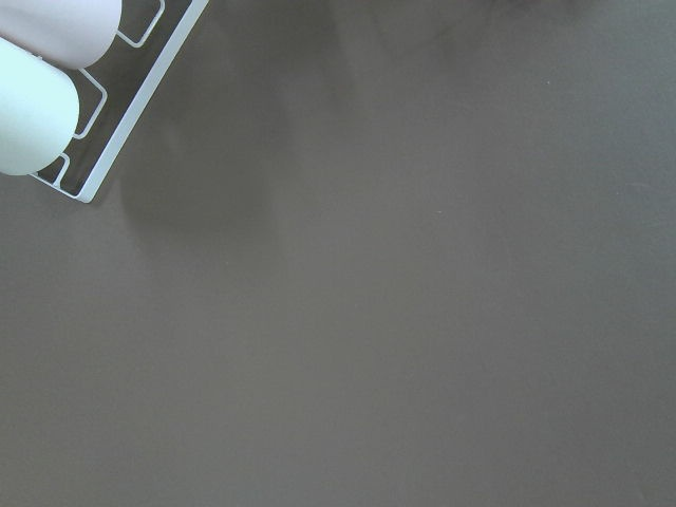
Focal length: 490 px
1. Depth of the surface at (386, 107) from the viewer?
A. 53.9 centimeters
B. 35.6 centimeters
B
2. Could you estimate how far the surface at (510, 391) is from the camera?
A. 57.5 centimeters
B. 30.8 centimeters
B
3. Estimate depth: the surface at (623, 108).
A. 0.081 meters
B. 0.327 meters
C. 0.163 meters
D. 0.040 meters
B
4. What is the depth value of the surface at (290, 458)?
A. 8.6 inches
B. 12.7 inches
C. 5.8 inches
B
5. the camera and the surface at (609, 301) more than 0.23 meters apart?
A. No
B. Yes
B
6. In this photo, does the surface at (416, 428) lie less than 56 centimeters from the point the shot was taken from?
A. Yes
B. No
A
